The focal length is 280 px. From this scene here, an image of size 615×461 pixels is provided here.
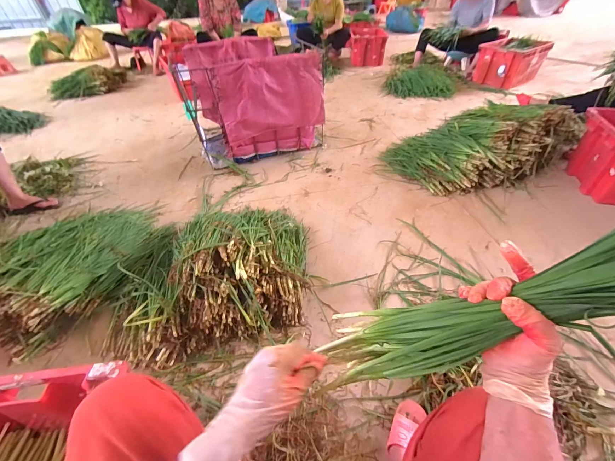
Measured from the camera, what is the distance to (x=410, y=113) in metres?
2.185

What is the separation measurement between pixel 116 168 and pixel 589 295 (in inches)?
84.82

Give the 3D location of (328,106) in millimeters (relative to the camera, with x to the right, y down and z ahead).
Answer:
(177, -1044, 2312)

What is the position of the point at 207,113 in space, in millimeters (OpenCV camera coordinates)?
(-696, -817, 1918)

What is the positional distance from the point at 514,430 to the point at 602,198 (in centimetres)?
160.4

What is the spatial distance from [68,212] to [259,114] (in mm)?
1112

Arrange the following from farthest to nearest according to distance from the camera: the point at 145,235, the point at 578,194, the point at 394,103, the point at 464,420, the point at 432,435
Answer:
the point at 394,103, the point at 578,194, the point at 145,235, the point at 432,435, the point at 464,420

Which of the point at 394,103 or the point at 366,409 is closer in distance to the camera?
the point at 366,409

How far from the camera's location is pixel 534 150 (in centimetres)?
136.0

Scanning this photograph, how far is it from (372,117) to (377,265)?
4.830ft

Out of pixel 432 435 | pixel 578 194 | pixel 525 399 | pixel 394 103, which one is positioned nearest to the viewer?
pixel 525 399

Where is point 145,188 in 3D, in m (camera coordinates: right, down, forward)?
(-0.927, -0.241, 1.579)

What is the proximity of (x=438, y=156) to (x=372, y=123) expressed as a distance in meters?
0.717

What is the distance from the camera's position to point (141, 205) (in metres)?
1.436

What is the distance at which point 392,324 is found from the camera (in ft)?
1.297

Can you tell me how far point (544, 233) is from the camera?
3.931ft

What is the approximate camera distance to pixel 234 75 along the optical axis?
4.463 feet

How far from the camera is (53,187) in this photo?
157.5cm

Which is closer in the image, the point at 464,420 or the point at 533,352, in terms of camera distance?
the point at 533,352

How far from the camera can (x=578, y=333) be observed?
84.5 centimetres

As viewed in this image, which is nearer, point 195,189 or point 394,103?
point 195,189

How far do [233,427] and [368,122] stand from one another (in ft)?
6.917

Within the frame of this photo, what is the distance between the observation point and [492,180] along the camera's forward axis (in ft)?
4.612
